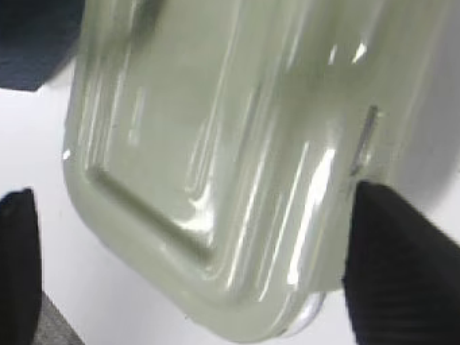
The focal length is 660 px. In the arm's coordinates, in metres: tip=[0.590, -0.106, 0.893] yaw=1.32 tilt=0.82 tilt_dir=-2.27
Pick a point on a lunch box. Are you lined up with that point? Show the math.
Lunch box: at (251, 38)
Going straight down, the gripper lands at: (332, 185)
Error right in the picture ≈ -0.025 m
Error up in the picture ≈ 0.035 m
Picture right, in the arm's axes = (cos(yaw), sin(yaw)) = (cos(1.32), sin(1.32)) = (0.248, 0.969)
Picture up, in the arm's axes = (-sin(yaw), cos(yaw)) = (-0.969, 0.248)
Move = error right · picture right + error up · picture up = -0.025 · (0.248, 0.969) + 0.035 · (-0.969, 0.248) = (-0.040, -0.016) m
Goal = tip + move = (0.590, -0.106) + (-0.040, -0.016) = (0.550, -0.122) m
Distance to move = √((-0.040)² + (-0.016)²) = 0.043 m
Lined up (within 0.02 m)? 0.043 ≥ 0.02, so no
